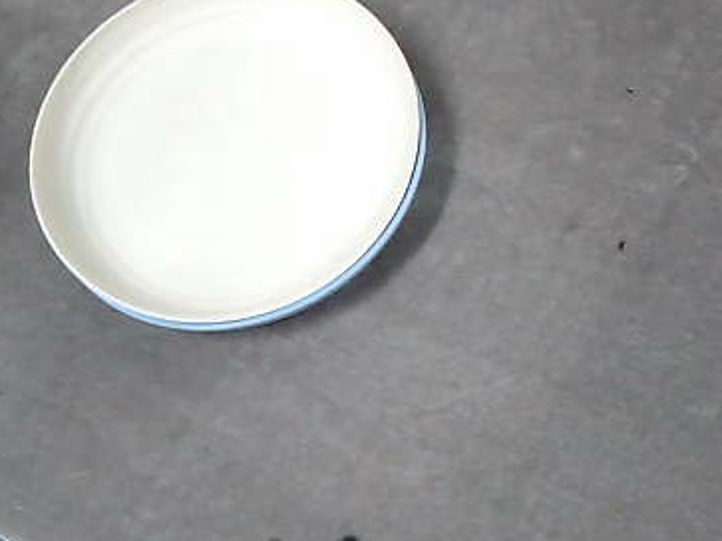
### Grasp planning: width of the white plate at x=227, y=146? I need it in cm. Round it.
20 centimeters

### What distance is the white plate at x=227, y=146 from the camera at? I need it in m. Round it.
0.48 meters

